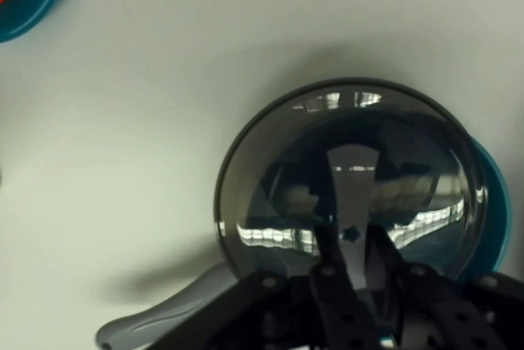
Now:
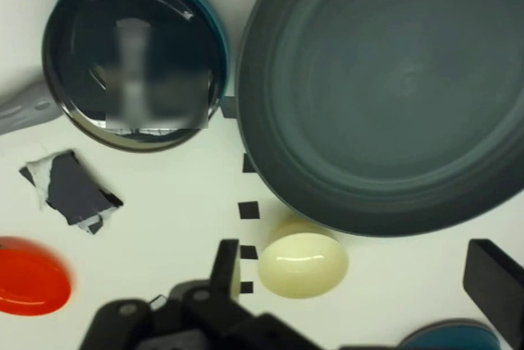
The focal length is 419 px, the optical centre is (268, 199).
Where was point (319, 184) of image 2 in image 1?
out of view
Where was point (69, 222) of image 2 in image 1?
out of view
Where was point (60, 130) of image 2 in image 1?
hidden
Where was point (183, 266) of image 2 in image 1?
out of view
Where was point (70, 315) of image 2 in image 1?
out of view
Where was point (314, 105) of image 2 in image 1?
out of view
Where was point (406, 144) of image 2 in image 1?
out of view
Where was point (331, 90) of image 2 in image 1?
out of view
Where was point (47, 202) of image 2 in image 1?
out of view
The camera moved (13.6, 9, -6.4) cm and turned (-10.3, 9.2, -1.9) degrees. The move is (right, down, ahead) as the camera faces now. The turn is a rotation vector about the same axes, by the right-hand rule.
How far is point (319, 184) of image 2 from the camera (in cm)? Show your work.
In image 1: out of view, so can't triangulate
Estimated depth ≈ 35.1 cm
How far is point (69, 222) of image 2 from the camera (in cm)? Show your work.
In image 1: out of view, so can't triangulate
Estimated depth ≈ 37.2 cm
